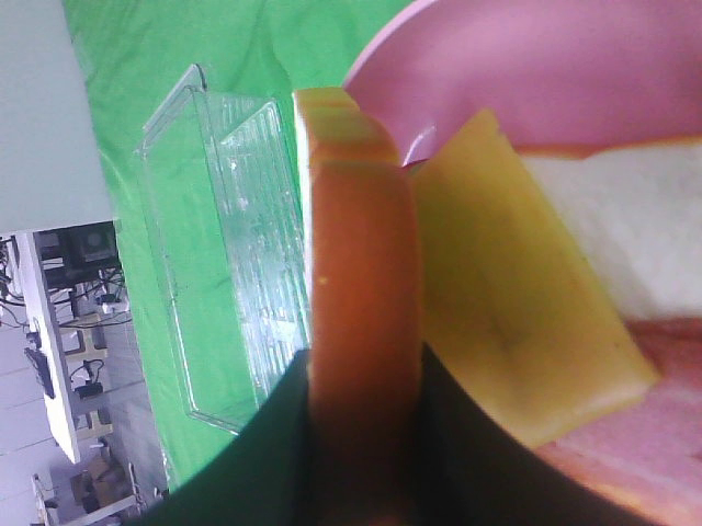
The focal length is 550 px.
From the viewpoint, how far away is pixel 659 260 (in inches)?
5.21

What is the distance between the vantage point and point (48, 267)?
7.675 ft

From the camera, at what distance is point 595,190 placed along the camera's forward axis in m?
0.143

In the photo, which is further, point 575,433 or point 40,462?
point 40,462

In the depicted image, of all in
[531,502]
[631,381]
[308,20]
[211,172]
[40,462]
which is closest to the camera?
[531,502]

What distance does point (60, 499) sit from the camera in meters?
4.129

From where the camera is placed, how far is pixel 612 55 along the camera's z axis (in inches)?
5.76

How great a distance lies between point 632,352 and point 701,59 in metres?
0.071

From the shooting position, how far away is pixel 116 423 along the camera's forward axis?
177.00 inches

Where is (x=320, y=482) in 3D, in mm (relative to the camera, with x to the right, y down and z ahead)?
(-5, 37, 84)

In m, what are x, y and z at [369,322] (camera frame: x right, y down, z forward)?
(0.003, 0.012, 0.082)

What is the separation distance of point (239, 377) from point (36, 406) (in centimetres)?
435.1

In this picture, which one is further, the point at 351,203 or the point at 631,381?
the point at 631,381

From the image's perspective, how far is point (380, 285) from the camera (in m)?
0.082

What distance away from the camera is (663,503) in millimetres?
139

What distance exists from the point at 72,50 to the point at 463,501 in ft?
2.710

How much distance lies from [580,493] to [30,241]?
231.4cm

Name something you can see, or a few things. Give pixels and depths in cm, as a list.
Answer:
- orange-brown crust (362,329): 8.2 cm
